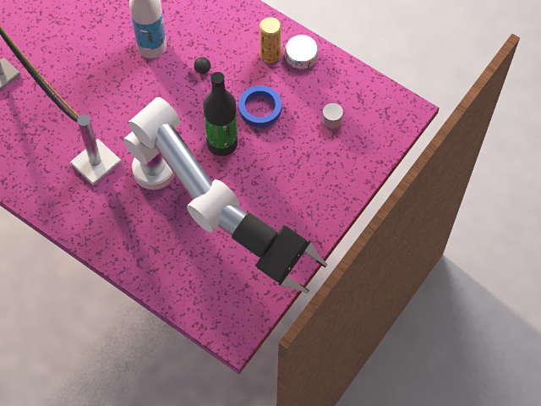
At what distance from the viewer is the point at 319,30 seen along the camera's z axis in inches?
153.17

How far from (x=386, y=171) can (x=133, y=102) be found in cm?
65.0

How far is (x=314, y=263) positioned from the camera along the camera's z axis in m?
2.69

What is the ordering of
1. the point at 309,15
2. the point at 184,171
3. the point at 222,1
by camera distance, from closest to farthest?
the point at 184,171 < the point at 222,1 < the point at 309,15

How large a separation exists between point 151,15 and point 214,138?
0.33 meters

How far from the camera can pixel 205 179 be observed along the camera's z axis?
2462 millimetres

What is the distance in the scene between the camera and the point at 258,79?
2.90 m

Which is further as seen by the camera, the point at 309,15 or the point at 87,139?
the point at 309,15

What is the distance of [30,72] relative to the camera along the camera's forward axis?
265.1 centimetres

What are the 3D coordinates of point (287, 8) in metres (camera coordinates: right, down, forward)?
(0.059, -0.661, 3.927)

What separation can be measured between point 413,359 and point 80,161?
1.21 metres

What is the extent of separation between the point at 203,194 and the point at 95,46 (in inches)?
27.37

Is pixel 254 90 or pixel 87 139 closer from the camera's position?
pixel 87 139

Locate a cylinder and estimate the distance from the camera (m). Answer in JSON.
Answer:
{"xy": [332, 115], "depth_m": 2.812}

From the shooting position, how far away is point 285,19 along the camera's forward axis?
298.0 cm

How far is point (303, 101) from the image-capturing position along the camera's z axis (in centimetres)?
287.5

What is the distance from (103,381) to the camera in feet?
11.03

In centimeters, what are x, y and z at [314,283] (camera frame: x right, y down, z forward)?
(13.2, 24.5, 349.5)
